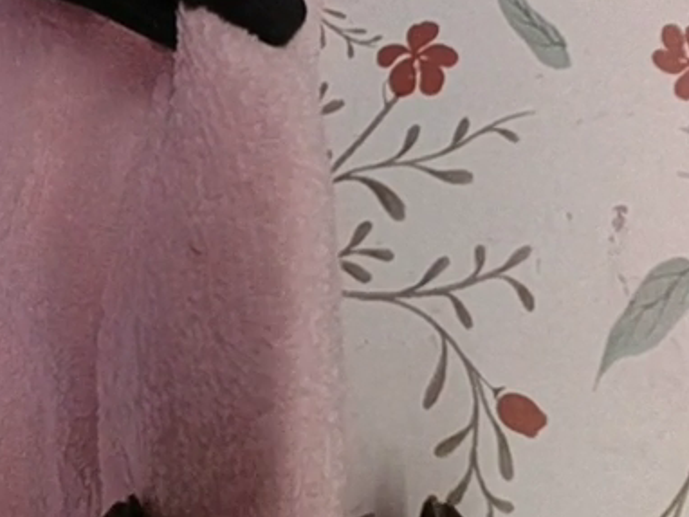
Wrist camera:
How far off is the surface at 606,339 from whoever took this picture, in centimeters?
about 11.4 cm
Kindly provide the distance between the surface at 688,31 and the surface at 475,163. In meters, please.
about 0.062 m
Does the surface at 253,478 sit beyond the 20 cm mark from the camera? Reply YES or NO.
NO
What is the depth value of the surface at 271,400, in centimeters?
about 9.0 cm
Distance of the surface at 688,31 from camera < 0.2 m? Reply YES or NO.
YES
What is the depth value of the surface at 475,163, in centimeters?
about 12.5 cm
